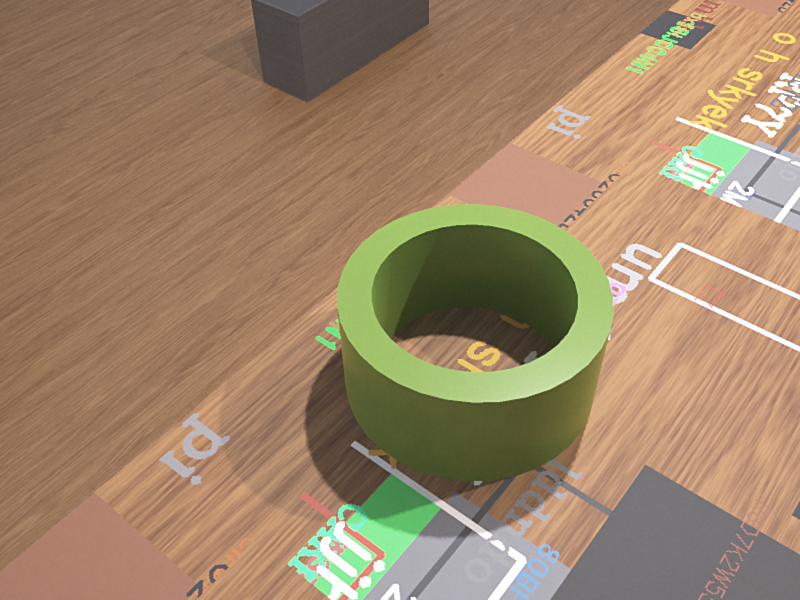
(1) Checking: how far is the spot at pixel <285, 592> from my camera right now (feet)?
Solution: About 0.9 feet.
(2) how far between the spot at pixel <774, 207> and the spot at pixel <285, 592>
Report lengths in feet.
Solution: Around 1.0 feet.
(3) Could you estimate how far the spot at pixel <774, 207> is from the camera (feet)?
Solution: About 1.4 feet from the camera.
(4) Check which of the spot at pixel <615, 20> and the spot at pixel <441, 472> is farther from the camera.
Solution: The spot at pixel <615, 20> is the more distant one.
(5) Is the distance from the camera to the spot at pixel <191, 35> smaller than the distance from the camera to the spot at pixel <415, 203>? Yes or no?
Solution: No
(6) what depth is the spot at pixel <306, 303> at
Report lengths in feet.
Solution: 5.2 feet.
